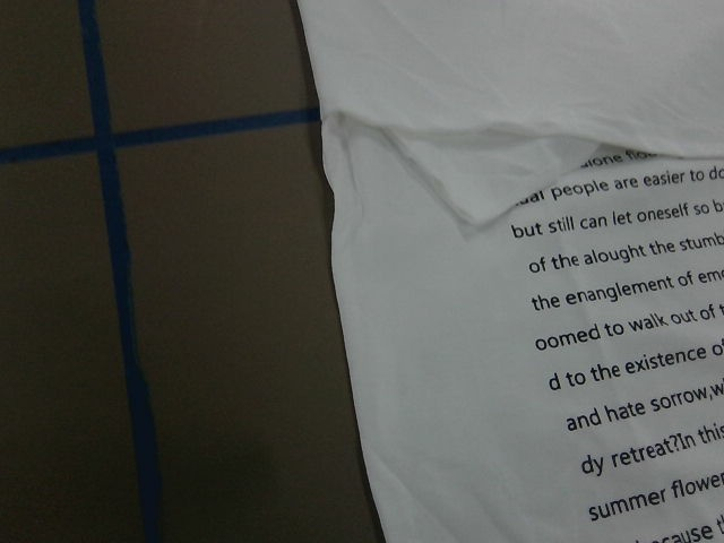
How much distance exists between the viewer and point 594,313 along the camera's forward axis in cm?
30.2

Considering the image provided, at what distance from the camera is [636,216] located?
330 millimetres

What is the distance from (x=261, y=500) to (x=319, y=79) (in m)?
0.240

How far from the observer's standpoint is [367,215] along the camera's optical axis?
11.91 inches

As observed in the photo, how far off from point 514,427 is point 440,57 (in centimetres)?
23.6

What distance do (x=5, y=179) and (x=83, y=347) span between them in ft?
0.343

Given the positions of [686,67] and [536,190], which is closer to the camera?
[536,190]

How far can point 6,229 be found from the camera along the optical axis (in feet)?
0.890

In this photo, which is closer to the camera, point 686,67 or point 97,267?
point 97,267

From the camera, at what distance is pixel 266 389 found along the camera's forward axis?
26.4 centimetres

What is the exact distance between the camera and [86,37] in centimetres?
31.6

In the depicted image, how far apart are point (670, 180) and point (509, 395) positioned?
0.185 meters

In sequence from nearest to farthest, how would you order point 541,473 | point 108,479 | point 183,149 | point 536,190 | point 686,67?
point 108,479, point 541,473, point 183,149, point 536,190, point 686,67

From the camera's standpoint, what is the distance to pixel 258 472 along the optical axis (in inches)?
9.90

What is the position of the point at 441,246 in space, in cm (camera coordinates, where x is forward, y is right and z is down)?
(30.4, 4.6, -1.6)

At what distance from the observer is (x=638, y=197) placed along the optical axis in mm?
333

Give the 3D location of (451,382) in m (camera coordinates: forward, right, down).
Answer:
(0.279, 0.047, 0.057)

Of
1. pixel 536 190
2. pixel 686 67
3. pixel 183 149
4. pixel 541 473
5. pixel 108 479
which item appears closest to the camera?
pixel 108 479

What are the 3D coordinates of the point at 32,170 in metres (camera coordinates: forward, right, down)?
(0.284, -0.179, -0.056)

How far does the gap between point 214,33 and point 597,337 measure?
29.6cm

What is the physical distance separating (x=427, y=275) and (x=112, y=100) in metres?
0.208

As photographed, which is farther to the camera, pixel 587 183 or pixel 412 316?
pixel 587 183

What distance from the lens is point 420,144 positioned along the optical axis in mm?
321
